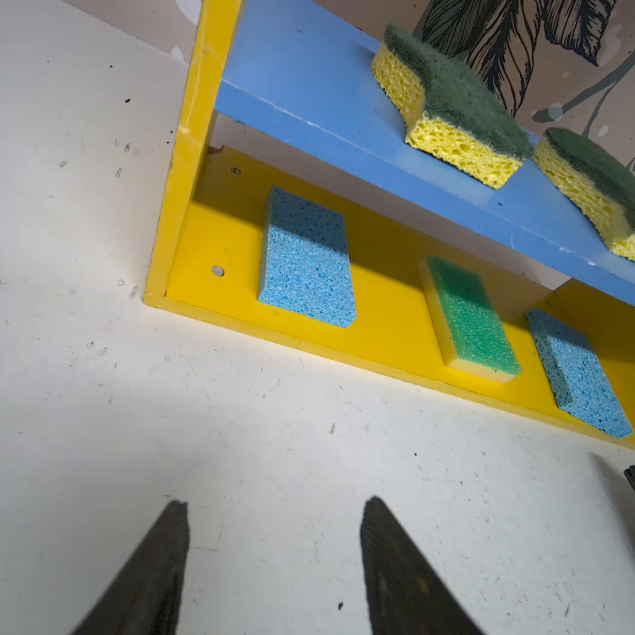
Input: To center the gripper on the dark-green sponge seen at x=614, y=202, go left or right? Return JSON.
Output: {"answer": "right"}
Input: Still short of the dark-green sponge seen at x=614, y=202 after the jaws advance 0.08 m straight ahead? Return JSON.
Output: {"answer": true}
